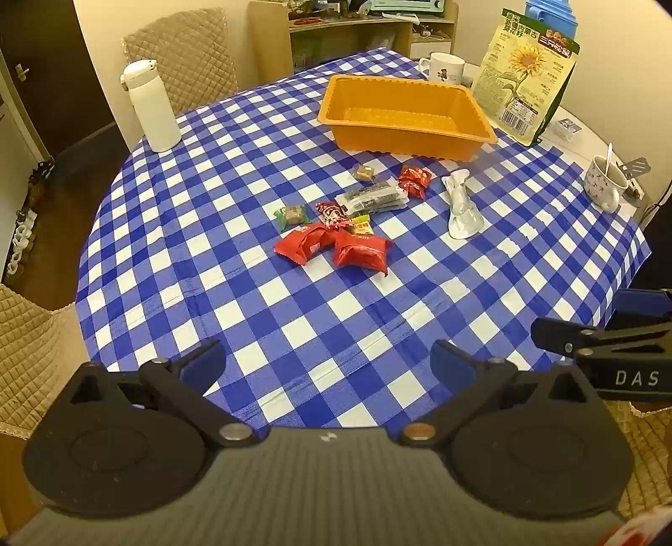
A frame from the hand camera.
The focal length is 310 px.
Prompt: How far into the scene is pixel 116,56, counting from the camera? Use a full sentence.
Response: From the lens, pixel 116,56 is about 34.1 in away.

Prompt: How far into the scene is the empty orange tray at 405,115, counting from the camera? Use a full sentence.
Response: From the lens, the empty orange tray at 405,115 is about 21.7 in away.

Prompt: How far into the scene is pixel 191,190, counting from the camera? Use a full sentence.
Response: From the lens, pixel 191,190 is about 17.4 in away.

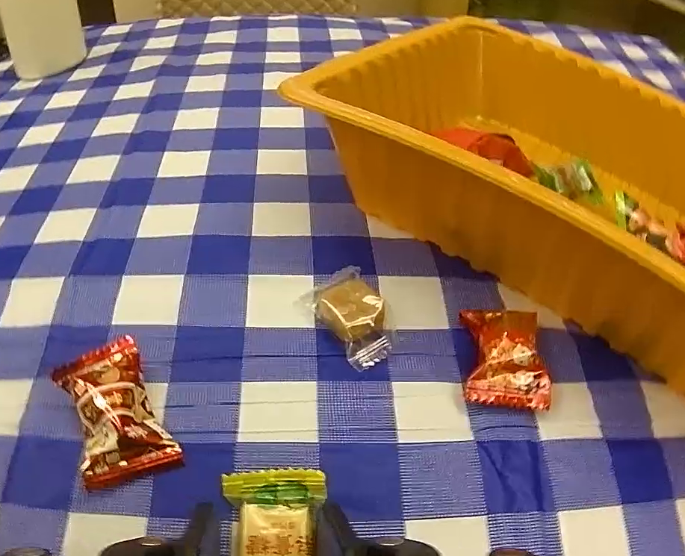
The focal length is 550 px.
Prompt: How far into the scene is the yellow-wrapped candy at 274,543, counting from the camera? Use a full sentence.
Response: From the lens, the yellow-wrapped candy at 274,543 is about 5.1 in away.

Prompt: How far into the scene is pixel 461,108, counting from the camera? Use a full sentence.
Response: From the lens, pixel 461,108 is about 14.3 in away.

Prompt: How far into the scene is the blue checked tablecloth at 45,226, counting from the camera? Use a full sentence.
Response: From the lens, the blue checked tablecloth at 45,226 is about 10.3 in away.

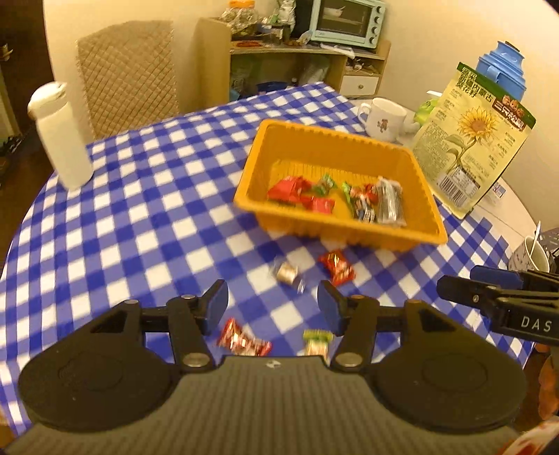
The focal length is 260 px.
Prompt: How far into the scene is the red candy at 337,268, counting from the camera? Use a full sentence.
Response: From the lens, the red candy at 337,268 is about 11.9 in away.

Prompt: How far into the scene is the sunflower-seed bag at 472,140, counting from the camera? Use a full sentence.
Response: From the lens, the sunflower-seed bag at 472,140 is about 14.3 in away.

Prompt: How far into the scene is the red wrapper at 241,340, counting from the camera? Use a full sentence.
Response: From the lens, the red wrapper at 241,340 is about 9.4 in away.

